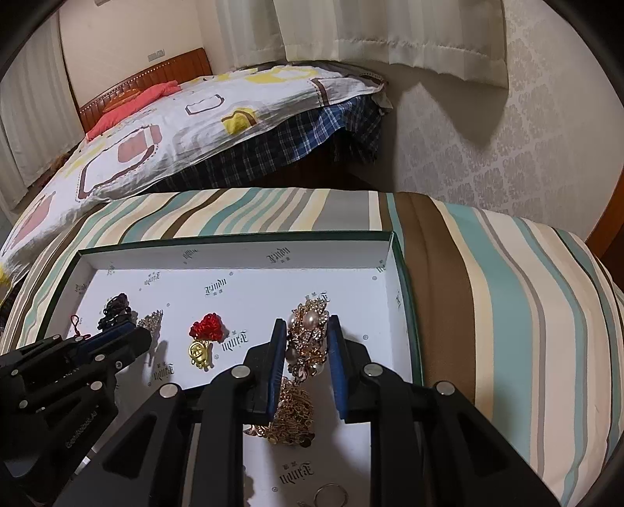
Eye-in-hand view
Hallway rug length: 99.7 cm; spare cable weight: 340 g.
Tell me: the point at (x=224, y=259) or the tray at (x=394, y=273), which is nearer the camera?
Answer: the tray at (x=394, y=273)
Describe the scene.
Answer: Black gripper jaws hold a gold, pearl-studded piece of jewellery over a shallow white box with a dark green rim. Other small ornaments lie in the box, which rests on a striped surface. Behind it are a bed with patterned bedding, pale curtains and a patterned wall.
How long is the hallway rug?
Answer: The hallway rug is 99.7 cm long.
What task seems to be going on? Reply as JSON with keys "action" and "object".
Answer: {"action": "picking up or placing", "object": "gold jewellery with pearls"}
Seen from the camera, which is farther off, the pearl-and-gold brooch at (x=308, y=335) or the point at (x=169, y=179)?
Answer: the point at (x=169, y=179)
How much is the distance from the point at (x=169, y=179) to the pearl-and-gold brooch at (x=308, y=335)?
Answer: 50.6 cm
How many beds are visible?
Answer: One
